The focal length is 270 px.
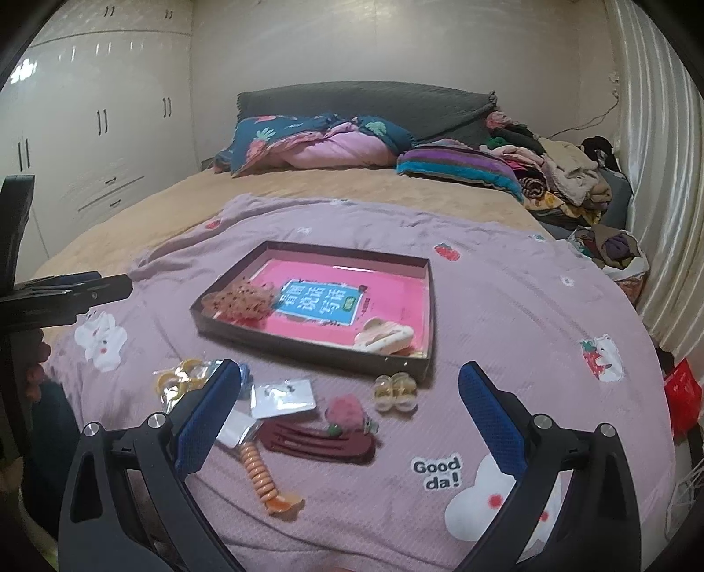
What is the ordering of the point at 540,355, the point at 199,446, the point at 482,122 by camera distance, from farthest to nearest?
the point at 482,122
the point at 540,355
the point at 199,446

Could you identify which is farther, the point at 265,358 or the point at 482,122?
the point at 482,122

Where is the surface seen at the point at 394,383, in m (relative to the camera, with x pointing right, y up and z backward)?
(0.045, -0.094, -0.255)

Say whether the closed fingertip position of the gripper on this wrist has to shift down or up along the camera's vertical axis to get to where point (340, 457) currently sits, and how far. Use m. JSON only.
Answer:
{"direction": "down", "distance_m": 0.115}

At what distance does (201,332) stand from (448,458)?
338 millimetres

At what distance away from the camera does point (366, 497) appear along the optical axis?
0.180m

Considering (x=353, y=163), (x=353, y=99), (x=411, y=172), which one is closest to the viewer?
(x=411, y=172)

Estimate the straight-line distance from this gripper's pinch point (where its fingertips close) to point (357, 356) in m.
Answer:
0.146

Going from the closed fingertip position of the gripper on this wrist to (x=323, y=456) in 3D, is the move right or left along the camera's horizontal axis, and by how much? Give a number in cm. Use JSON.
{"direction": "left", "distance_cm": 2.5}

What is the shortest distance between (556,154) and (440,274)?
67.01 inches

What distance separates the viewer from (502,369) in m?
0.278

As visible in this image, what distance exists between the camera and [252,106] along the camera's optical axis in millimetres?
1883

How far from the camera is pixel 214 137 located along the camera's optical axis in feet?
7.396

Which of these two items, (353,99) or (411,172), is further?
(353,99)

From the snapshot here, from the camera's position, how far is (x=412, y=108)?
1.691m

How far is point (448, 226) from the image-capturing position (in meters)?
0.638

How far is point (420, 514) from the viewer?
164mm

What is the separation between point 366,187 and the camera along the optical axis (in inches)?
38.09

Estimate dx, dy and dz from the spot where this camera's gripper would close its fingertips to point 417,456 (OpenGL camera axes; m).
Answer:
(0.062, -0.118, -0.080)

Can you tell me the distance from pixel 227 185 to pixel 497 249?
3.875ft

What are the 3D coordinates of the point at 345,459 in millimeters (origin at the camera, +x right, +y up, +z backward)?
(-4, -154, -209)

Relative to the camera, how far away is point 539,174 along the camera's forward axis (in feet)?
4.116

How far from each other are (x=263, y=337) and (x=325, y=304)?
0.119 meters

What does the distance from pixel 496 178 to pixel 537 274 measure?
83.9 centimetres

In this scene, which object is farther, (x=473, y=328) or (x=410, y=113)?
(x=410, y=113)

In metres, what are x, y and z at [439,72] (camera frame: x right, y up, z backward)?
(0.732, 1.760, -1.580)

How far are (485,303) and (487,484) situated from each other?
0.893ft
